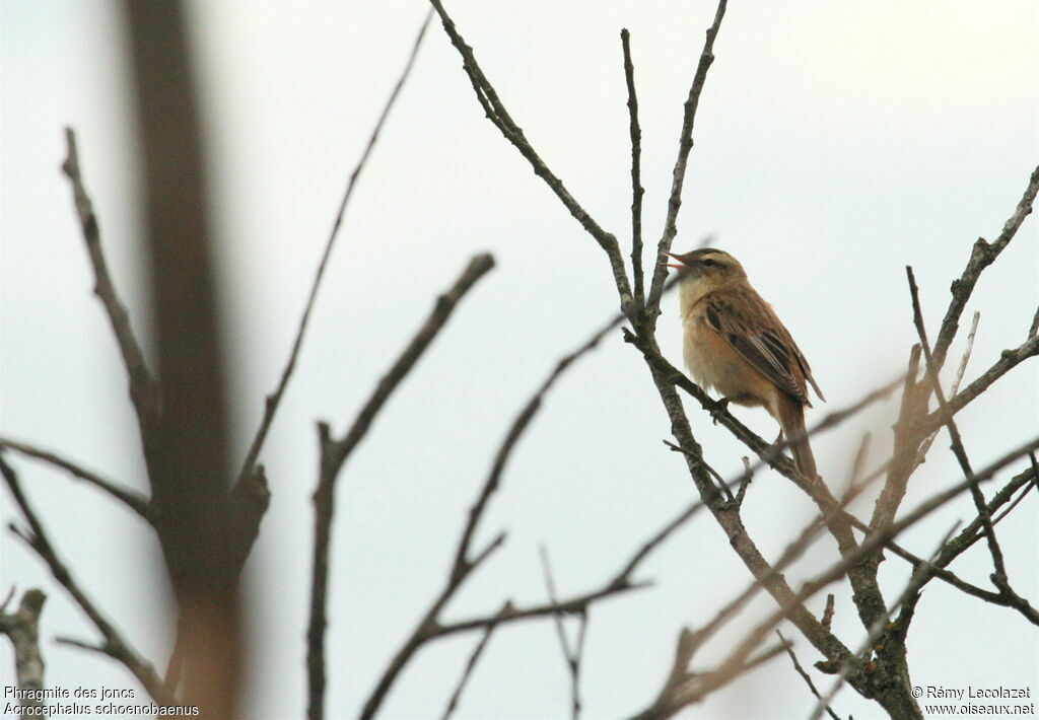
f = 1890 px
How wide is the bird perched on twig, for grasping purposes in centimetres? Just the number. 4.6
What is the length of the bird perched on twig at its widest or tallest, whichever is longer in centimetres? Just the number. 11.5
Tell me the distance from the viewpoint to the bird perched on twig. Use centimetres. Just the number. 83.3
